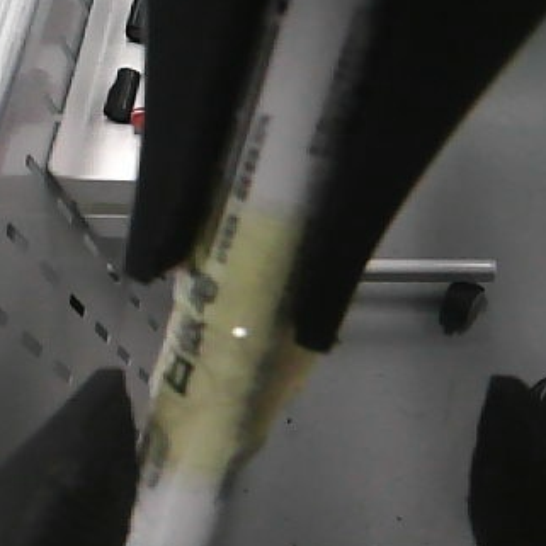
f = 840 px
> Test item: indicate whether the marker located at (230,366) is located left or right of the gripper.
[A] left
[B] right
[A]
